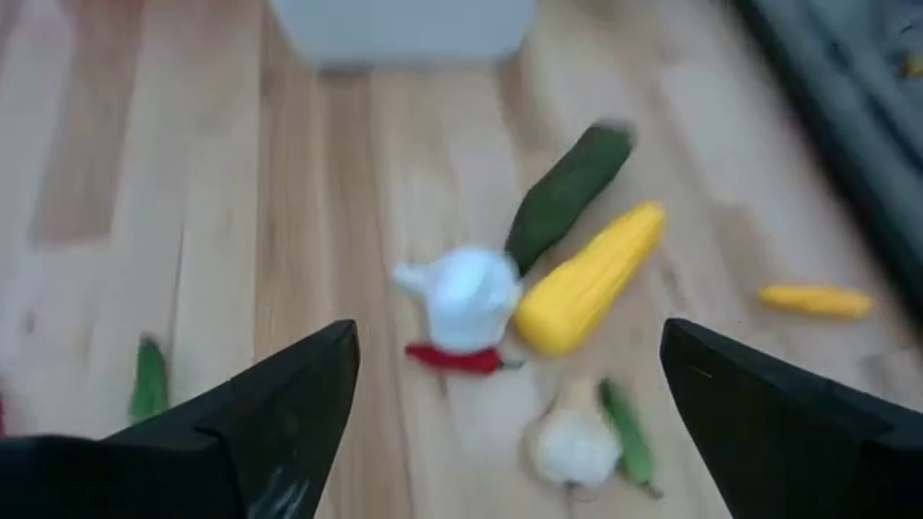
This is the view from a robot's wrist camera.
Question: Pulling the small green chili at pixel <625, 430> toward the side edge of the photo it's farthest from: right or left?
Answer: Left

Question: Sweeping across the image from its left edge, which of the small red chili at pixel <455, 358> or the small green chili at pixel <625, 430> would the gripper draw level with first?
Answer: The small red chili

